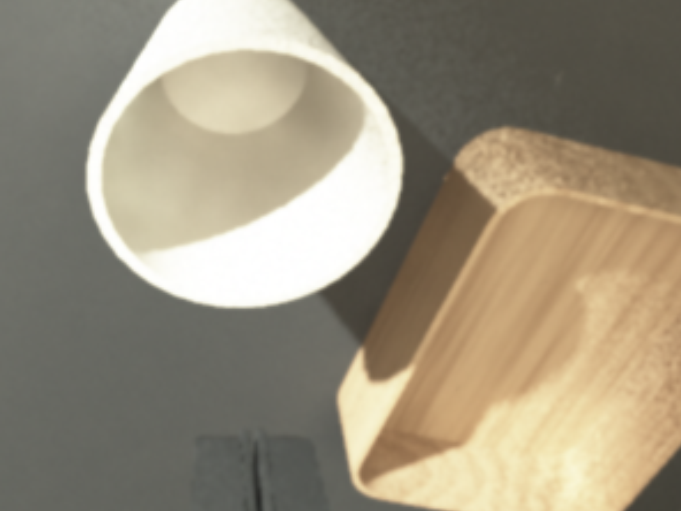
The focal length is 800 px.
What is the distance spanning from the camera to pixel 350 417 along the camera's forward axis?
361 millimetres

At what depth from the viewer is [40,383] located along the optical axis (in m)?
0.35

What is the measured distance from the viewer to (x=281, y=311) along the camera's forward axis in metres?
0.35

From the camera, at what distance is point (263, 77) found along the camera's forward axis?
27.8 centimetres

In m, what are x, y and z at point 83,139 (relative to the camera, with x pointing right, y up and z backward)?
(-0.096, 0.043, -0.285)

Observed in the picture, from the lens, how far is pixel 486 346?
37.1cm

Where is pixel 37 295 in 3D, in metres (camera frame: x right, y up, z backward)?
(-0.129, -0.018, -0.325)

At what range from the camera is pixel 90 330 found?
0.34m

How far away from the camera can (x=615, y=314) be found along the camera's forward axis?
1.210 ft

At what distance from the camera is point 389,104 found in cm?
29.7

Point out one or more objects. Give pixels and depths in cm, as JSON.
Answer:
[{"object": "tray", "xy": [562, 330], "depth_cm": 37.1}, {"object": "cup", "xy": [242, 155], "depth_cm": 28.0}]
